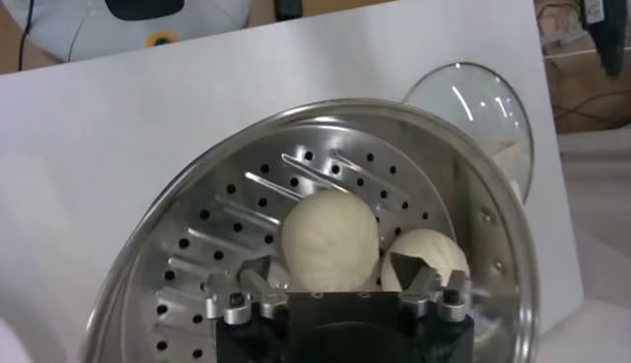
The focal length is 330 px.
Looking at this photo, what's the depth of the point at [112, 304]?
In camera coordinates, the point at [112, 304] has a depth of 17.2 centimetres.
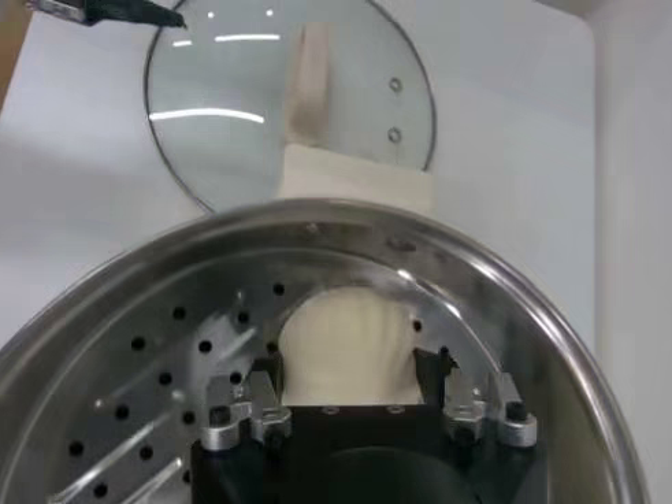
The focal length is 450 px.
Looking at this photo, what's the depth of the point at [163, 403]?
In camera coordinates, the point at [163, 403] has a depth of 23.3 centimetres.
